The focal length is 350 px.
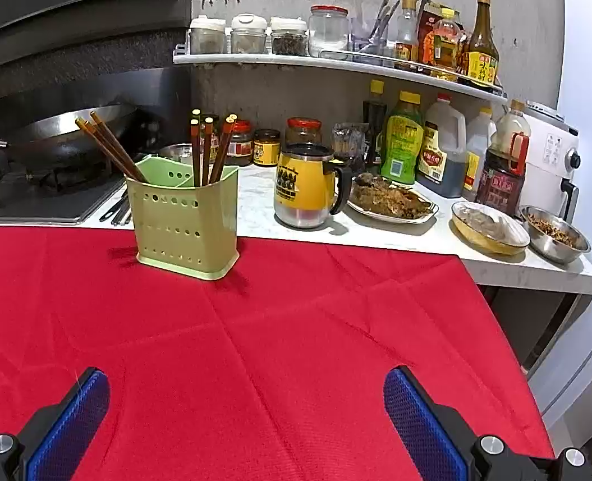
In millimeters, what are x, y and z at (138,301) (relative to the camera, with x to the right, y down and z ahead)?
(-194, 74, 394)

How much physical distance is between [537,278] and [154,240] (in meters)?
0.728

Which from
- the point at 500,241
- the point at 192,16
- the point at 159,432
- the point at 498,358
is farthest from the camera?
the point at 192,16

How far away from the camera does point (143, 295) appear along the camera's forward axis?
0.404 m

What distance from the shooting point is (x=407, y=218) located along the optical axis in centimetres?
64.2

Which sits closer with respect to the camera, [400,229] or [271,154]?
[400,229]

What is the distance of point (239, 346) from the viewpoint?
0.353 m

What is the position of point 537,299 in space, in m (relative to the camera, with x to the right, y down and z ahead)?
(0.704, 0.144, 0.810)

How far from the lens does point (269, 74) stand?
818 millimetres

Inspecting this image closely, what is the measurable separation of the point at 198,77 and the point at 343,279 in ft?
2.195

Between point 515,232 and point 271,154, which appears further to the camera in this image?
point 271,154

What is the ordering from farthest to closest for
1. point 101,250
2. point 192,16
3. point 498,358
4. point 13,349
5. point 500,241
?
point 192,16
point 500,241
point 101,250
point 498,358
point 13,349

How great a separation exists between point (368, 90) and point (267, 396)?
786 millimetres

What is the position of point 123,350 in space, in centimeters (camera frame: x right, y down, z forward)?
(-18.2, 11.6, 32.3)

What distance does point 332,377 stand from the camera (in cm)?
32.9

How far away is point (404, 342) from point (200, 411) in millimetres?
241

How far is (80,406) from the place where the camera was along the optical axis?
74mm

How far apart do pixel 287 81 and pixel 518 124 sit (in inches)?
22.77

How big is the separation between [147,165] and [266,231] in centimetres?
22.6

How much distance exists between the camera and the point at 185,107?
0.848 meters

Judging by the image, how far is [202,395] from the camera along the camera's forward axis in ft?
0.956

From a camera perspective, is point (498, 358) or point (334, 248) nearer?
point (498, 358)

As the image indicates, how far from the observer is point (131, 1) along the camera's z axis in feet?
2.169
